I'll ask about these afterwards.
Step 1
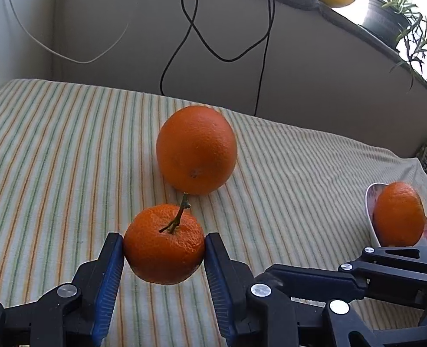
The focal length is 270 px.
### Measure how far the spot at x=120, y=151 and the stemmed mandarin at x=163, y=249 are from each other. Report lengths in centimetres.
Approximately 13.7 cm.

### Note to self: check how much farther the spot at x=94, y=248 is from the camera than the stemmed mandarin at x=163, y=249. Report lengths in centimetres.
4.6 cm behind.

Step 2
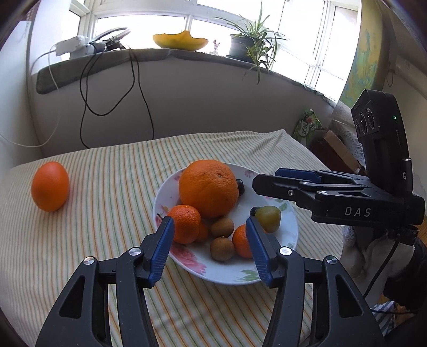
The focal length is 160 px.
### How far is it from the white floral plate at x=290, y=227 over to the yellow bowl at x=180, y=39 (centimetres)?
~51.2 cm

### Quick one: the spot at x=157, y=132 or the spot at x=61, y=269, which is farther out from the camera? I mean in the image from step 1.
That's the spot at x=157, y=132.

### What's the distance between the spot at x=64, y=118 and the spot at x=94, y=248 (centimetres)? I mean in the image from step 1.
About 14.0 cm.

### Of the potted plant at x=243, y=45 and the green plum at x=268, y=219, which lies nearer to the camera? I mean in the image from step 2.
Going with the green plum.

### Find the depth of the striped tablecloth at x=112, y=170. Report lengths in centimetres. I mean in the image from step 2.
About 23.6 cm from the camera.

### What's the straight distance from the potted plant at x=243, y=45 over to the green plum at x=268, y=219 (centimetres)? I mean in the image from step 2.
It's about 54.9 cm.

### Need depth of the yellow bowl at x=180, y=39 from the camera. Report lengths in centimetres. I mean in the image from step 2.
About 33.7 cm from the camera.

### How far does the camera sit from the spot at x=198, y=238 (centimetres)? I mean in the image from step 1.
I'd say 11.4 cm.

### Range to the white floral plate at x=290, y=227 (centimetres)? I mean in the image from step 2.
It's roughly 18.2 cm from the lens.

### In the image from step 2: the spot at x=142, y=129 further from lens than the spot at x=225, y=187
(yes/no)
Yes

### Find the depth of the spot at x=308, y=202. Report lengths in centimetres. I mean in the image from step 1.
Roughly 25.8 cm from the viewpoint.

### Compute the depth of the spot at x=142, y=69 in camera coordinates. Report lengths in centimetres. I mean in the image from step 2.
Its depth is about 35.2 cm.

